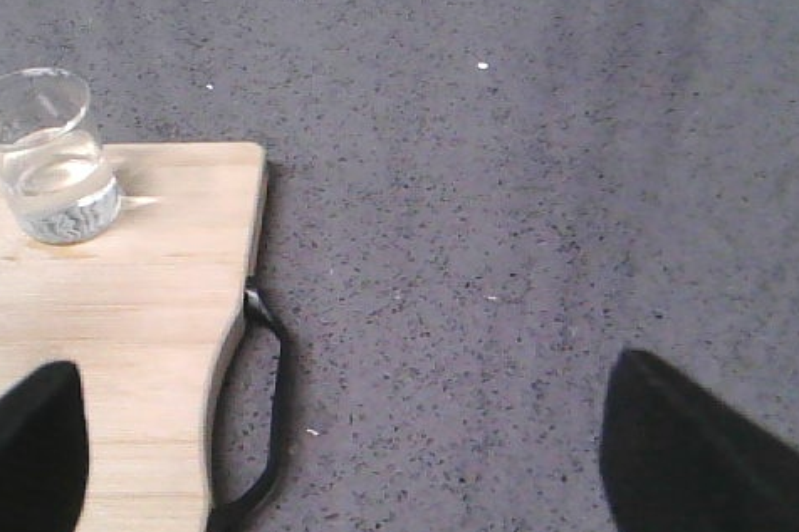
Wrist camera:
Estimate the straight-line distance from the gripper tips to the dark handle at pixel 227,517. Measure in inches.
=> 6.9 inches
